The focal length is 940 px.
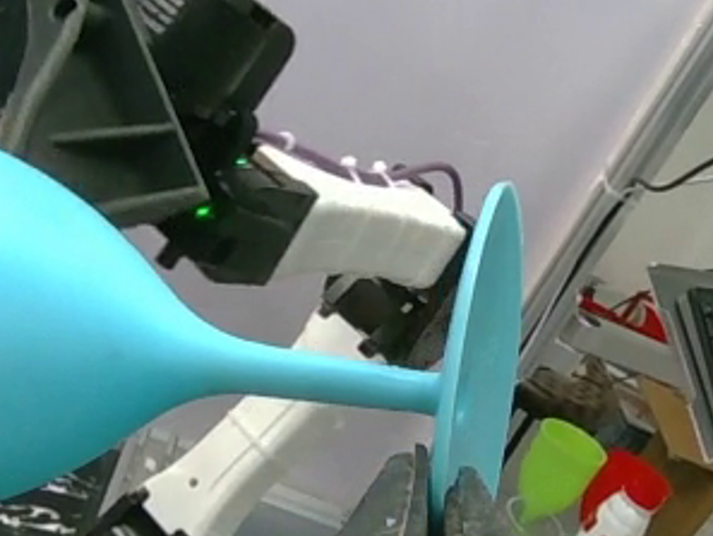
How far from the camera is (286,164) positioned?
0.50m

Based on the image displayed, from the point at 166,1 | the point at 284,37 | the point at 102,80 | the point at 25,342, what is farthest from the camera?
the point at 284,37

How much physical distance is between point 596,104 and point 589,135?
0.03 meters

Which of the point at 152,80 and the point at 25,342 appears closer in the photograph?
the point at 25,342

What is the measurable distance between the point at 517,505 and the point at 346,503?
0.19 meters

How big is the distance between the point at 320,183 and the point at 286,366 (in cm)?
34.7

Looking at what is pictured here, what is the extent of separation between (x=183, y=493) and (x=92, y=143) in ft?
1.43

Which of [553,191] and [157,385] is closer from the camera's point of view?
[157,385]

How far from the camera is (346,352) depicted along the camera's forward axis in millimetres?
676

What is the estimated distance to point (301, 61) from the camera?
795 millimetres

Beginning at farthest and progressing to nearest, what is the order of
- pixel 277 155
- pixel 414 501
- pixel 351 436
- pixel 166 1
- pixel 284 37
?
pixel 351 436, pixel 277 155, pixel 284 37, pixel 166 1, pixel 414 501

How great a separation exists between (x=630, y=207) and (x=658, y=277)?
0.10 meters

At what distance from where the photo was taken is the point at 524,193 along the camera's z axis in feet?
2.75

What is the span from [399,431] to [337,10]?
430 mm

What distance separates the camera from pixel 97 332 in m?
0.17

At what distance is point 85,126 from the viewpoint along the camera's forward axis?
11.24 inches

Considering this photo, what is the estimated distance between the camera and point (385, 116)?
0.81 metres

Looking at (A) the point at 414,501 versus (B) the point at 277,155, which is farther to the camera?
(B) the point at 277,155

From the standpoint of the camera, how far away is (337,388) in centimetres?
16.3

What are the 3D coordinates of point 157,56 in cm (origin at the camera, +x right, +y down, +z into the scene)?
(-7.7, -8.2, 38.6)

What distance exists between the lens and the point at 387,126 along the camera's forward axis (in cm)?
81.7

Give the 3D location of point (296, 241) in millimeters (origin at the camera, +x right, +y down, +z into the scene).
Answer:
(-30, -13, 493)

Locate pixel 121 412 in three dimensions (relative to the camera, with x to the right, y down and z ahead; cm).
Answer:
(-4.1, 2.6, 16.9)
